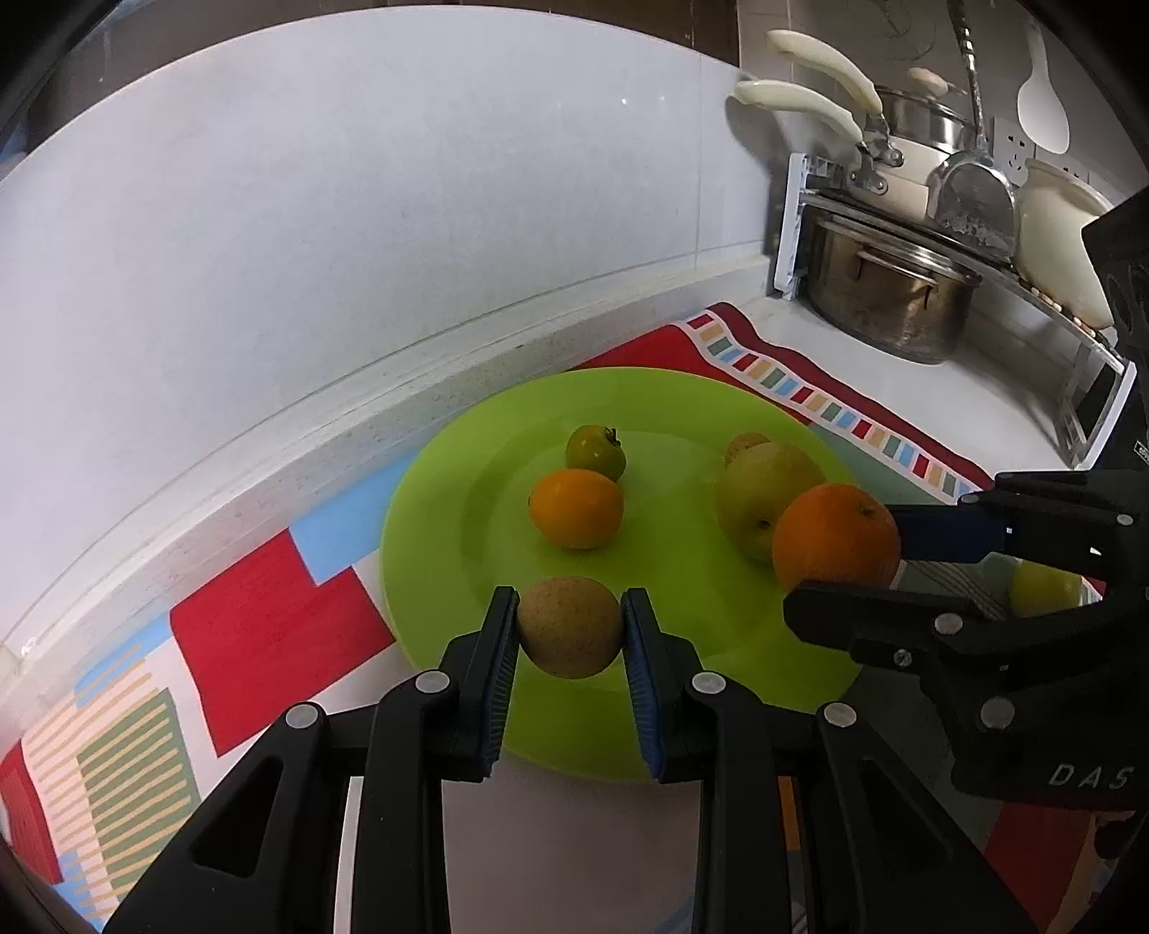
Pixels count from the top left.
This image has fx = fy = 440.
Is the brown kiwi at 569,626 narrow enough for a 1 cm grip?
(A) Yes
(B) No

(B)

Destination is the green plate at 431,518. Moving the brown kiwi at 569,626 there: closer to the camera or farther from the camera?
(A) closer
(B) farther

(B)

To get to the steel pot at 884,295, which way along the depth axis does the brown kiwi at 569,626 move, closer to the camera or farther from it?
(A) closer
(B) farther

(B)

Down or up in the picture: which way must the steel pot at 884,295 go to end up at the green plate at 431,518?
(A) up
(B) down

(B)

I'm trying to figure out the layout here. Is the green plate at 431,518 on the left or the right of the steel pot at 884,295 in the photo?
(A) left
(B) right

(A)

